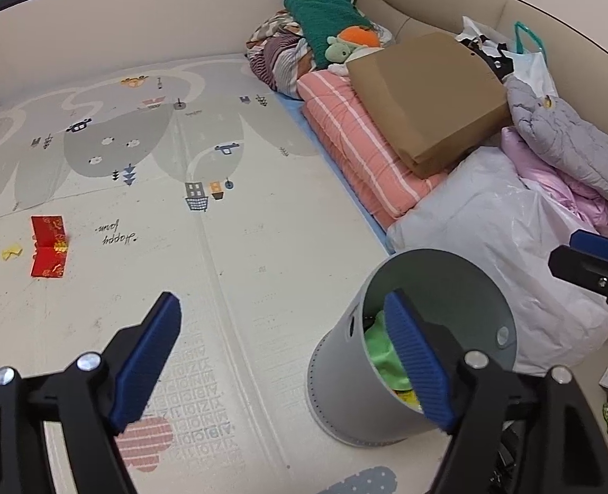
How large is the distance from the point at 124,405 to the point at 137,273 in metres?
0.627

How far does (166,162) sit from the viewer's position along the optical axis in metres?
0.824

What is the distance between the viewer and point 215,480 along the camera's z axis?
1.366 feet

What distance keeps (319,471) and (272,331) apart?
280 millimetres

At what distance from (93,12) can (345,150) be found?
4.219ft

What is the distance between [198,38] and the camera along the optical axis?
48.83 inches

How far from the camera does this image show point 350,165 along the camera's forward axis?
83.4 cm

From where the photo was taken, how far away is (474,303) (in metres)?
0.422

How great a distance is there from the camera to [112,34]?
1.040 m

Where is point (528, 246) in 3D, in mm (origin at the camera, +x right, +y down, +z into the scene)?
(372, 9, 445)

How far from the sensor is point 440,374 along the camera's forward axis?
0.257 feet

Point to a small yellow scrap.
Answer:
(11, 252)

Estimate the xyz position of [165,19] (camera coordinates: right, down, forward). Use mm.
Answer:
(-620, -1017, 1102)

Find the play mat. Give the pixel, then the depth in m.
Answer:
(227, 239), 0.705 m

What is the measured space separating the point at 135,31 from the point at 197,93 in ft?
1.723

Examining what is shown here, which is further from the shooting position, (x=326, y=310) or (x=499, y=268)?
(x=326, y=310)

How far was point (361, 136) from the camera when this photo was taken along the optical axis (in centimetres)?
76.5

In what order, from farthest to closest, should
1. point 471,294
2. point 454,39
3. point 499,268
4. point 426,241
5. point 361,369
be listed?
point 454,39, point 426,241, point 499,268, point 471,294, point 361,369

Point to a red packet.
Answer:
(48, 247)

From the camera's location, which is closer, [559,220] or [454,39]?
[559,220]
